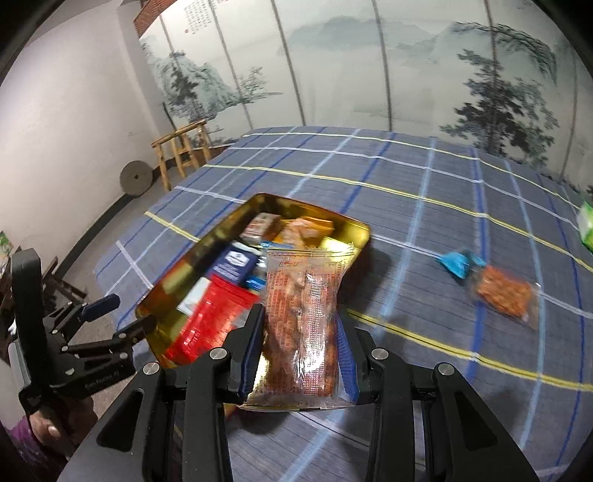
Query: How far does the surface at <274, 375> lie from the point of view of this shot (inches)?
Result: 4.0 in
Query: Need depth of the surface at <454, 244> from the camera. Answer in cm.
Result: 24.4 cm
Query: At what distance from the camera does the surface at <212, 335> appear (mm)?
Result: 211 mm
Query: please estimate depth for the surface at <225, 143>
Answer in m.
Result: 1.706 m
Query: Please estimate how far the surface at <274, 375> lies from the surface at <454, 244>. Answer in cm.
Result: 26.7 cm
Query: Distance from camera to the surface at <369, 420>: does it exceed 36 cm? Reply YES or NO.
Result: NO
